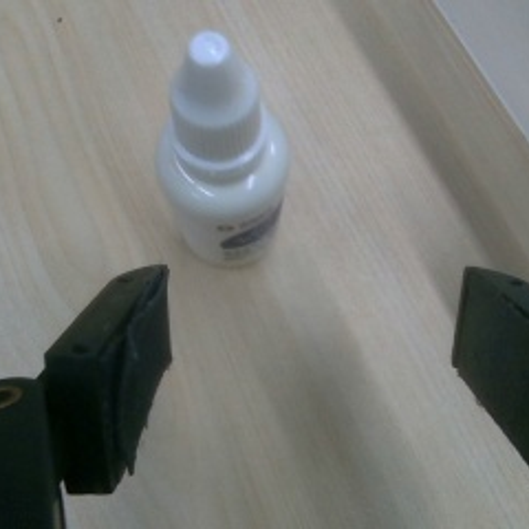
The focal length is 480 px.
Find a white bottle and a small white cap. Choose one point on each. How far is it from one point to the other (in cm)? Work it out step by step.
White bottle: at (221, 162), depth ≈ 10.0 cm
Small white cap: at (214, 84), depth ≈ 8.6 cm
Difference in the image plane ≈ 1.1 cm
Depth difference = 10.0 − 8.6 = 1.4 cm
Straight-line distance = √(difference in the image plane² + depth difference²) = √(1.1² + 1.4²) = 1.8 cm
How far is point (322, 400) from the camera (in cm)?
14.3
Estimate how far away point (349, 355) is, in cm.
14.7
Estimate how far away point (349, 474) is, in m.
0.139
